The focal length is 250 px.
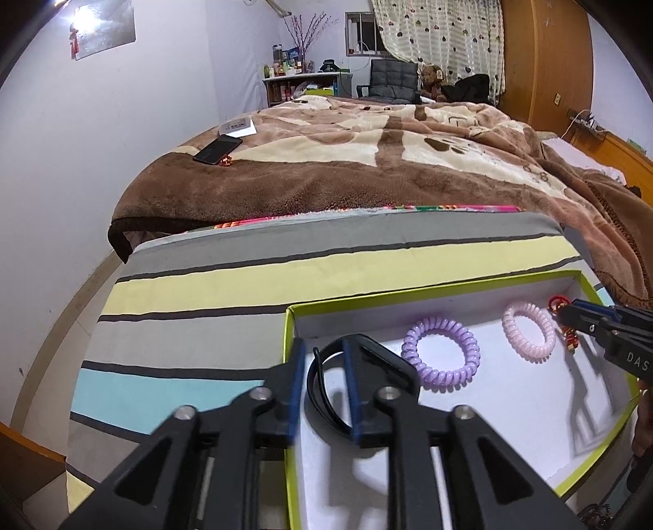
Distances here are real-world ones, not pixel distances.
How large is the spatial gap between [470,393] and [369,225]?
0.175 m

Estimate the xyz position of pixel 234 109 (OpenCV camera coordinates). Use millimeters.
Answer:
(-706, -1365, 1575)

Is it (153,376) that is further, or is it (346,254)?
(346,254)

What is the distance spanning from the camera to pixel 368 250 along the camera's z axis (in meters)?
0.217

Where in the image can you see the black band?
[326, 387]

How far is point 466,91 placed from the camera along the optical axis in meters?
1.421

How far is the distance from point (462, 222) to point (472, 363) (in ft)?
0.552

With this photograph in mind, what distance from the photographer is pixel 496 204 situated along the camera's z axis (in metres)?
0.410

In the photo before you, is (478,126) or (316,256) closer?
(316,256)

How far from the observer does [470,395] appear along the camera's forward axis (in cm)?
12.4

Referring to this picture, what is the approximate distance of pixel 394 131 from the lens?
0.649 m

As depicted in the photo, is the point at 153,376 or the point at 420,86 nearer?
the point at 153,376

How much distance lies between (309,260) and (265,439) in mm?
162

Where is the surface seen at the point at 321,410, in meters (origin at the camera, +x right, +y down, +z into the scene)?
(-0.001, 0.068, 0.119)

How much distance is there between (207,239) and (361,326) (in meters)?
0.185

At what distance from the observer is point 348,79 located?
5.844ft

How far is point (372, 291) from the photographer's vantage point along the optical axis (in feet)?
0.618

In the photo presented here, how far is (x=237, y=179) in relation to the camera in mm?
475
